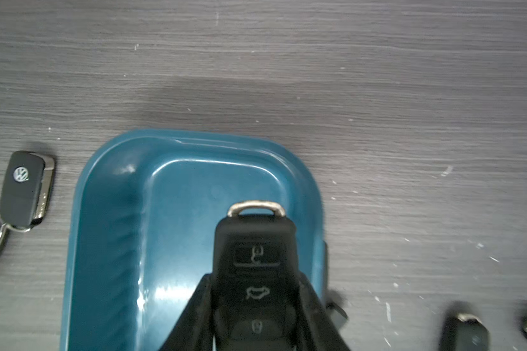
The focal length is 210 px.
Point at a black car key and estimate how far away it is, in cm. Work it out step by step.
Position in the image: (29, 173)
Endpoints: (18, 229), (33, 152)
Apparent size = √((33 − 18)² + (229 − 152)²) = 78 px
Physical size ≈ 6.8 cm
Depth = focal length × physical size ÷ apparent size = 210 × 6.8 ÷ 78 = 18.3 cm
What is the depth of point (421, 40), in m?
0.201
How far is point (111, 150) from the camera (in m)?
0.136
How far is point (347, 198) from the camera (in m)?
0.201
